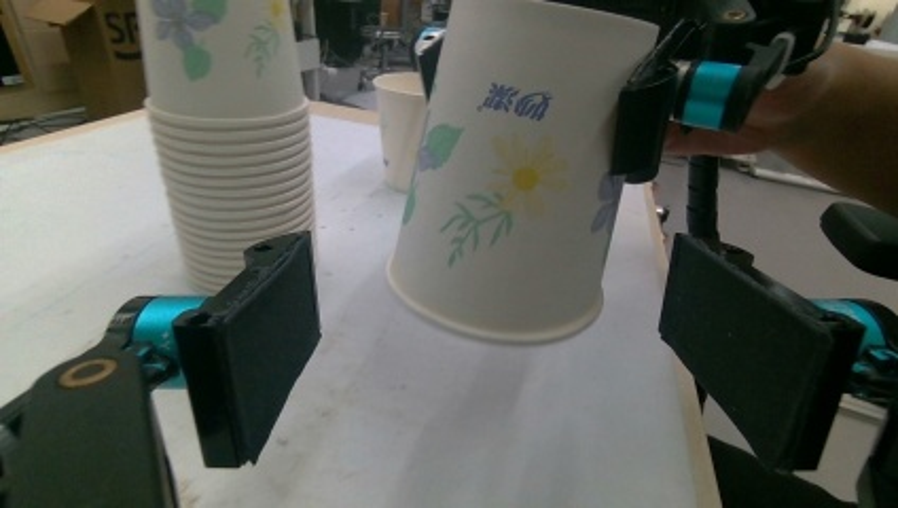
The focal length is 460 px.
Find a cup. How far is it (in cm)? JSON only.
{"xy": [509, 180], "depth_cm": 11.1}
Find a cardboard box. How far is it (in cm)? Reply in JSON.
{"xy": [115, 64], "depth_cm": 207.0}
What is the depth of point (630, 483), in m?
0.174
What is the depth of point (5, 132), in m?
2.066
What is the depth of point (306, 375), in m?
0.203
